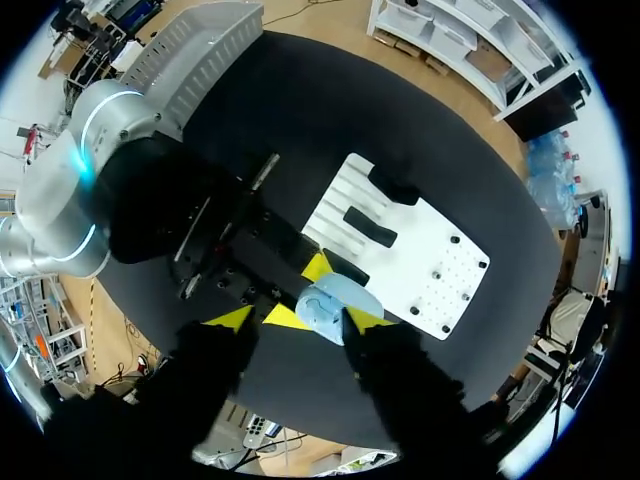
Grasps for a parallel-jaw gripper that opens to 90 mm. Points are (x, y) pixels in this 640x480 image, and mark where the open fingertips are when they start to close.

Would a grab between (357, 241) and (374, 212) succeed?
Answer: Yes

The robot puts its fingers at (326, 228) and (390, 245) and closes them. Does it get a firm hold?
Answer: No

